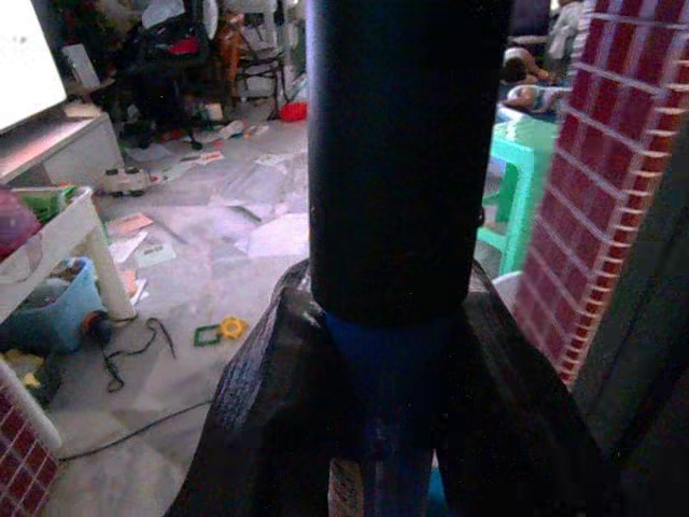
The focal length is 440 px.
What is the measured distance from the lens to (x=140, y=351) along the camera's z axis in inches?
44.69

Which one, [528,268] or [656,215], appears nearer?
[656,215]

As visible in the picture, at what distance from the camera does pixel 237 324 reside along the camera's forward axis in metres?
1.20

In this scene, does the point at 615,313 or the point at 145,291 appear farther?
the point at 145,291

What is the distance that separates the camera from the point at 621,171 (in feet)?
1.47

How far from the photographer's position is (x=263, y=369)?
2.25 inches

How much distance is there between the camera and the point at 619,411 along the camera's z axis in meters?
0.59

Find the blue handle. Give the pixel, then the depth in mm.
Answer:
[388, 430], 72 mm

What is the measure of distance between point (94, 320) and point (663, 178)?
123.5cm

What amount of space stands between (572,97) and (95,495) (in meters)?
1.04

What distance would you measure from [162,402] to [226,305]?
340 mm

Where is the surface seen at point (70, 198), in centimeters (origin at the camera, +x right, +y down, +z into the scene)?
(-65.2, -13.3, 103.6)

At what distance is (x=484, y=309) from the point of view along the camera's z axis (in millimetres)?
70

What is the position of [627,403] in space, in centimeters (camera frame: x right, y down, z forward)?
(37.3, 19.6, 57.7)

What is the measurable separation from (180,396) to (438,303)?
107.8 centimetres

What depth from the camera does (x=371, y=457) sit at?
7.6 cm

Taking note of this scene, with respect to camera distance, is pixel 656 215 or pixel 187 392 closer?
pixel 656 215

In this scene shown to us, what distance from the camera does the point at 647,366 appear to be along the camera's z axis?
0.52 metres
